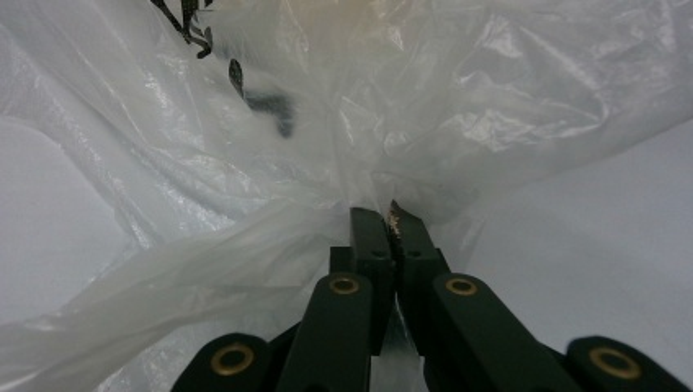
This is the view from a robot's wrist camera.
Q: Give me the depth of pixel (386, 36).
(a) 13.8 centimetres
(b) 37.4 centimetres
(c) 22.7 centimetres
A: a
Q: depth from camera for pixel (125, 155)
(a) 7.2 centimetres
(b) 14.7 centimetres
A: b
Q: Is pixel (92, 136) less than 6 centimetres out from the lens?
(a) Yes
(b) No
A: b
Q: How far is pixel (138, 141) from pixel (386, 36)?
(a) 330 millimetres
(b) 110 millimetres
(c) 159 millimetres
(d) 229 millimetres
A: b
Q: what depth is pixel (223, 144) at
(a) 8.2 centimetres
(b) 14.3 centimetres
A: b
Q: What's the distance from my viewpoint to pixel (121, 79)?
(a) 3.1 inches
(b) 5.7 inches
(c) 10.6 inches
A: b
